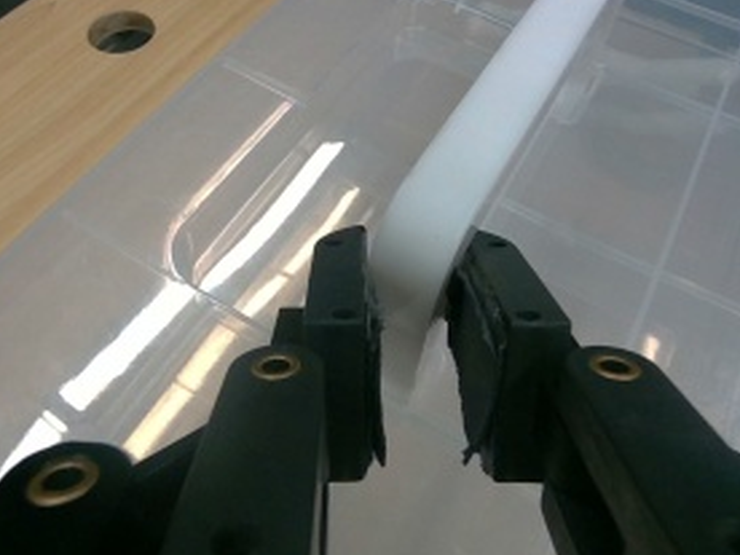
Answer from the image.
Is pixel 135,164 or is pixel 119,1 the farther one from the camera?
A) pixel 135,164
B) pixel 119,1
B)
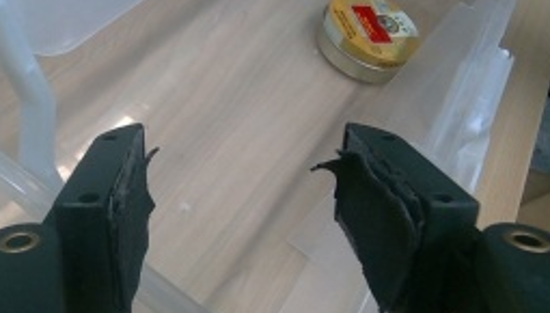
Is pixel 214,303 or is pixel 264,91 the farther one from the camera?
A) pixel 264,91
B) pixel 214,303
A)
